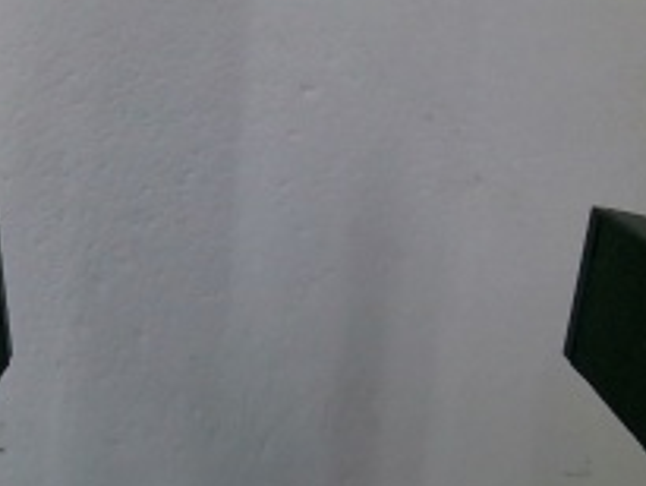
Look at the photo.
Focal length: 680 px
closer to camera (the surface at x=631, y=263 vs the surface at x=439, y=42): The surface at x=631, y=263.
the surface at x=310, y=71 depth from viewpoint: 18.2cm.
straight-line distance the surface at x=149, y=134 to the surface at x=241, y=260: 4.2cm.
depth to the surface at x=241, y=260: 18.3cm.
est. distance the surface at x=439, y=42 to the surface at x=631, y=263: 10.0cm.
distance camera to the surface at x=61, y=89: 18.0cm.
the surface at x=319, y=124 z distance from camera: 18.3cm.
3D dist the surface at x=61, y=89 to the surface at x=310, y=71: 6.9cm.
